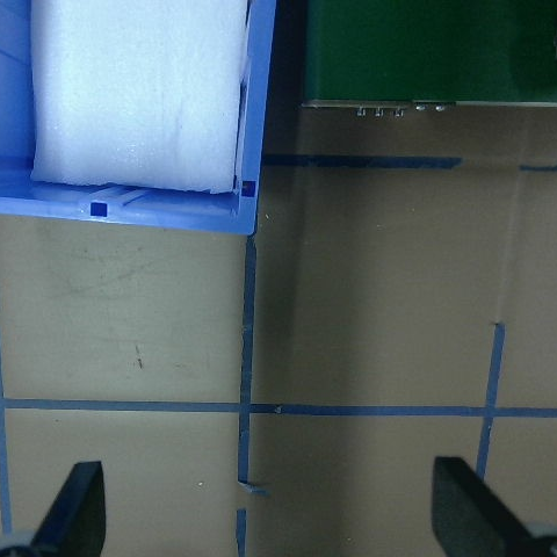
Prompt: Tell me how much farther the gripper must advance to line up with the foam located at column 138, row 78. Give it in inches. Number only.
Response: 11.4

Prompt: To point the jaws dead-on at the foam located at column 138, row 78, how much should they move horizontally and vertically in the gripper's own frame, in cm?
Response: left: 8.1, then up: 18.7

